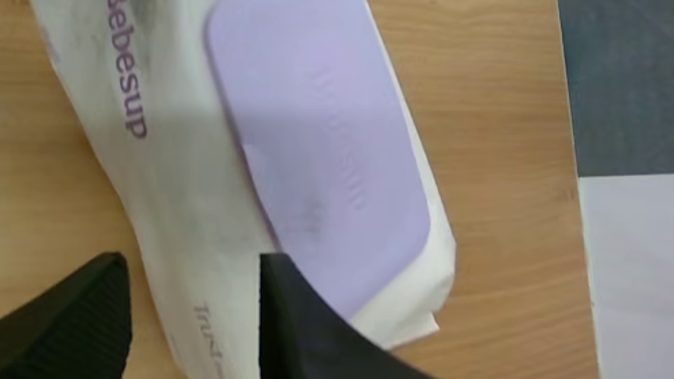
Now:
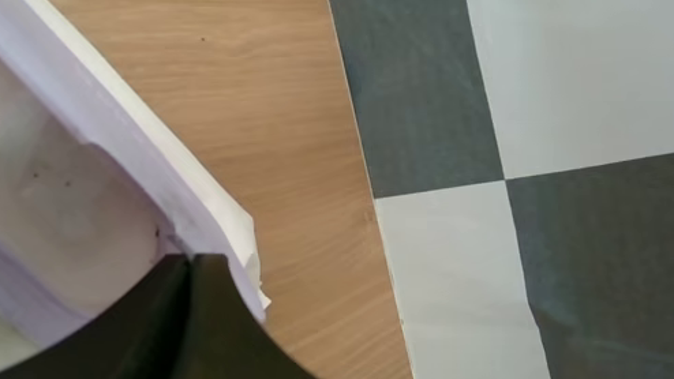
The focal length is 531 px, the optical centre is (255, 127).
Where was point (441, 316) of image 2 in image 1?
[642, 304]
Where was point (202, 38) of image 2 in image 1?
[432, 0]
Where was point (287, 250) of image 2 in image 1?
[487, 206]
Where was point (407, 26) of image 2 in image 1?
[645, 4]
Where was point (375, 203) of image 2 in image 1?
[579, 182]
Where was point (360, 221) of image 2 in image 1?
[562, 196]
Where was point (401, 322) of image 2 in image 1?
[592, 304]
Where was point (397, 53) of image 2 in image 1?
[628, 32]
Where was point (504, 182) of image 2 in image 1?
out of view
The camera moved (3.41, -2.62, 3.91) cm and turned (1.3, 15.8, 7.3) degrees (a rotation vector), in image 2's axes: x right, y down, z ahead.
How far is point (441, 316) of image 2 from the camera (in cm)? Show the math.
In image 1: (642, 304)
Lens distortion: small
Without the rotation = (642, 304) rotated by (-1.3, -15.8, -7.3) degrees = (469, 256)
Parallax in y = 256 - 316 = -60 px
Pixels from centre = 256 - 127 = 129 px
Depth = (focal length · move down - pixels from centre · move ahead) / parallax = (531 · (-2.62) - 129 · 3.91) / (-60) = (-1391.22 - 504.39) / (-60) = -1895.61 / (-60) = 31.6 cm
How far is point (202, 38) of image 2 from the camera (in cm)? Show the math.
In image 1: (432, 0)
Lens distortion: small
Without the rotation = (432, 0) rotated by (-1.3, -15.8, -7.3) degrees = (264, 7)
Parallax in x = 264 - 202 = 62 px
Pixels from centre = 264 - 255 = 9 px
Depth = (focal length · move right - pixels from centre · move ahead) / parallax = (531 · 3.41 - 9 · 3.91) / 62 = (1810.71 - 35.19) / 62 = 1775.52 / 62 = 28.6 cm
